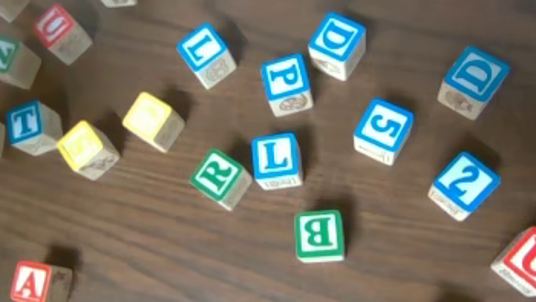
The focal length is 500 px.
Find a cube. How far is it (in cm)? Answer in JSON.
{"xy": [466, 183], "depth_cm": 30.7}
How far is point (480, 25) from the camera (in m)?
0.35
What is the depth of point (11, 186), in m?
0.42
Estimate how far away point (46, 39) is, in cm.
40.3
